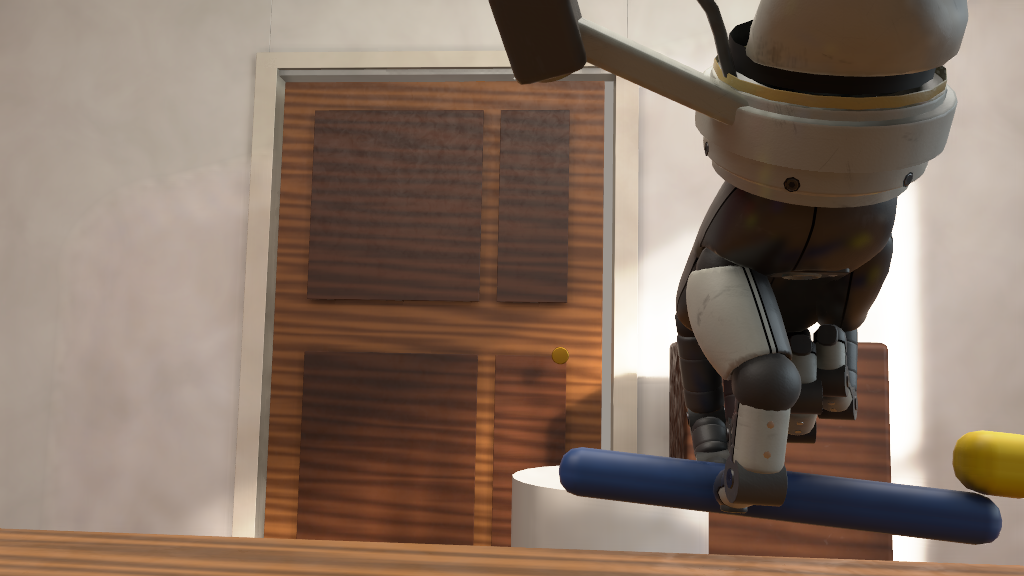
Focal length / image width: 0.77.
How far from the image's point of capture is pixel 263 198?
2.835 m

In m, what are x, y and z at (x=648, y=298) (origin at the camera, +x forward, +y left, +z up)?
(2.728, -0.469, -0.036)

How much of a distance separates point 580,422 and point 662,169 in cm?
91.9

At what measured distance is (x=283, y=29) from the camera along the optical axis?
2911mm

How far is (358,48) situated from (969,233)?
2218mm

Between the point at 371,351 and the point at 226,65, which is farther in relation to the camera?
the point at 226,65

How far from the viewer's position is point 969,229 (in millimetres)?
2677

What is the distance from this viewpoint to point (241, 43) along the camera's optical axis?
291.7 cm

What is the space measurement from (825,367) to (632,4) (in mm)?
2794

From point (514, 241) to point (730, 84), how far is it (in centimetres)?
251.4

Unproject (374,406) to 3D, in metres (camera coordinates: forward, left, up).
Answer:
(2.698, 0.467, -0.403)

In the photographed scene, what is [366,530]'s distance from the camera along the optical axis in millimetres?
2660

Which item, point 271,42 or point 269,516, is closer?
point 269,516

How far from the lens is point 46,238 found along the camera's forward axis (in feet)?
9.507

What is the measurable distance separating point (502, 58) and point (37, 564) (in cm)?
242.4

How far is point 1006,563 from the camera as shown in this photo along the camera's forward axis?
8.432 ft

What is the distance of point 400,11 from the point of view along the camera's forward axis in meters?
2.886

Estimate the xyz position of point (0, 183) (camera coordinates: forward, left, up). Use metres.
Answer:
(2.930, 1.888, 0.386)

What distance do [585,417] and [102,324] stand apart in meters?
1.755

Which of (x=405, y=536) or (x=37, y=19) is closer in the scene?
(x=405, y=536)

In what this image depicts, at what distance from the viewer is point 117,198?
289.3cm
